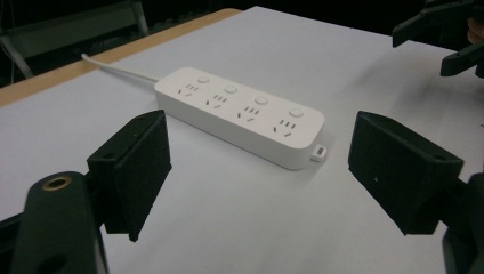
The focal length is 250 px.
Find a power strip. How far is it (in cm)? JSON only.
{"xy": [273, 127], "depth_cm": 24.9}
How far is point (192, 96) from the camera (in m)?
0.29
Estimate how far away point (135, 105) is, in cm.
32.9
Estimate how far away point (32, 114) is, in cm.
31.8
